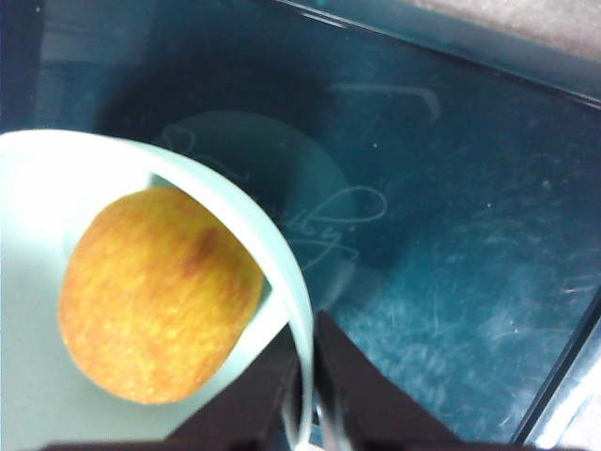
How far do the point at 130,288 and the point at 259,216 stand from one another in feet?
0.132

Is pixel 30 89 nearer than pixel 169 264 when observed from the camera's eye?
No

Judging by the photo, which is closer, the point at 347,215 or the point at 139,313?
the point at 139,313

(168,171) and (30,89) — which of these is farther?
(30,89)

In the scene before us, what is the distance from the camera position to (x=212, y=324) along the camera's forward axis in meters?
0.119

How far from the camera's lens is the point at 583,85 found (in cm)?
11.9

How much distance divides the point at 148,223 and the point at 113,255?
0.013 metres

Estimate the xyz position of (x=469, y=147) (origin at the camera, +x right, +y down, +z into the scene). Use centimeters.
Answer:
(5.0, -2.4, 13.2)

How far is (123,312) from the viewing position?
115 mm

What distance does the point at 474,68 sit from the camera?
0.410 feet

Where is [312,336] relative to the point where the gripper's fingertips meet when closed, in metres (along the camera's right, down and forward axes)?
(0.000, -0.002, -0.021)

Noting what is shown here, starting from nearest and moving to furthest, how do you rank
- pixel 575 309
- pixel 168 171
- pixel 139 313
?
pixel 168 171, pixel 139 313, pixel 575 309

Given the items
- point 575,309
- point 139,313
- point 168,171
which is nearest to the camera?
point 168,171

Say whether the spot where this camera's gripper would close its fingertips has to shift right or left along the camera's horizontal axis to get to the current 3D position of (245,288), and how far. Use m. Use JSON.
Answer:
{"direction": "left", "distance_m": 0.019}

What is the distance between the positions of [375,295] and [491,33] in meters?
0.090

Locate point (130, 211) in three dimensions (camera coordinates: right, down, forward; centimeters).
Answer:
(-5.0, -0.3, 11.9)

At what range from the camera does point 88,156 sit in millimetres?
130

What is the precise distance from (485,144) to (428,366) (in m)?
0.081

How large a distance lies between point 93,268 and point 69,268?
0.49 inches

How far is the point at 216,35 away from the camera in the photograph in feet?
0.447

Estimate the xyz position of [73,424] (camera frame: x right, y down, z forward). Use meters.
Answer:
(-0.080, 0.068, 0.145)

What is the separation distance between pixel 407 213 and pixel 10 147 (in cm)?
11.5

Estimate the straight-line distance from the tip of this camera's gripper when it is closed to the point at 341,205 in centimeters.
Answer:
4.3

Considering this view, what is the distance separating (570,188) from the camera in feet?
0.426

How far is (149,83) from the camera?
0.144 m

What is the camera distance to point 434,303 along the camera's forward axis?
147 millimetres

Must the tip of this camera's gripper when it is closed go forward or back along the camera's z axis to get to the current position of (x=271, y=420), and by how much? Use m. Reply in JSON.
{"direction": "back", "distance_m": 0.051}
